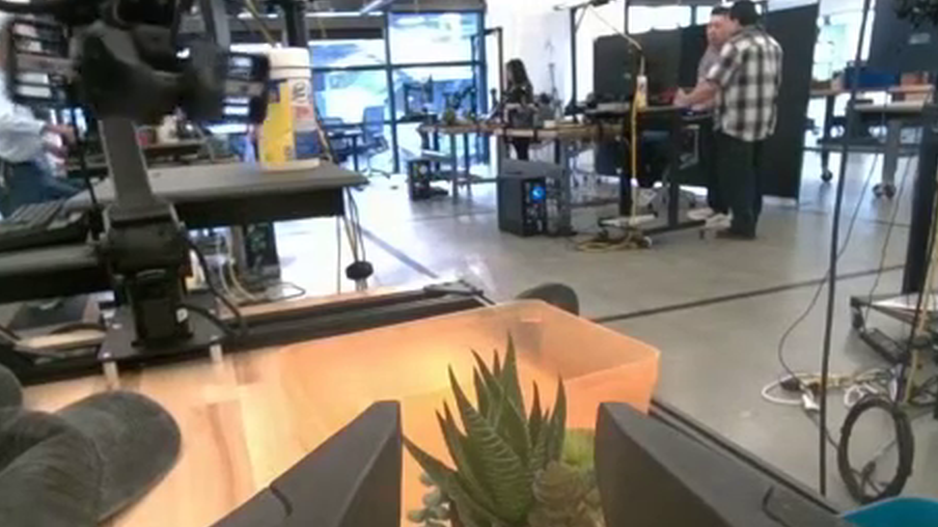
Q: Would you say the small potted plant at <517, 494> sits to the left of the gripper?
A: No.
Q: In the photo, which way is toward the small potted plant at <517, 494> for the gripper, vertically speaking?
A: Down.
